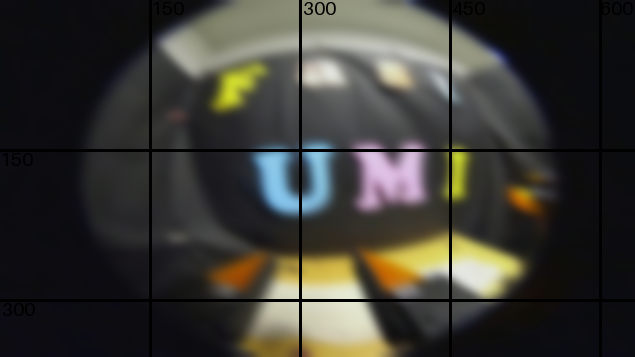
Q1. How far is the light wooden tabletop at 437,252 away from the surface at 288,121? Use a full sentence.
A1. The 3D distance between the light wooden tabletop at 437,252 and the surface at 288,121 comes to 106.5 centimetres.

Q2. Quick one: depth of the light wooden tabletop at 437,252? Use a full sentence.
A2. The distance from the camera to the light wooden tabletop at 437,252 is 60.1 centimetres.

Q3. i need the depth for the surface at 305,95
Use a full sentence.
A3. From the look of it, the surface at 305,95 is 59.9 centimetres from the camera.

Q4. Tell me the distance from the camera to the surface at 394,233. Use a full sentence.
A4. The picture puts the surface at 394,233 at a depth of 70.6 centimetres.

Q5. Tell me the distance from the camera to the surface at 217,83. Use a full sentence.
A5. Measured from the camera, the surface at 217,83 is 58.6 centimetres away.

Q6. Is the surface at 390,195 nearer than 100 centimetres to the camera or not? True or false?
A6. true

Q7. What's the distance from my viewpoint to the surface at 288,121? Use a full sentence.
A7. Relative to the camera, the surface at 288,121 sits at a depth of 60.2 centimetres.

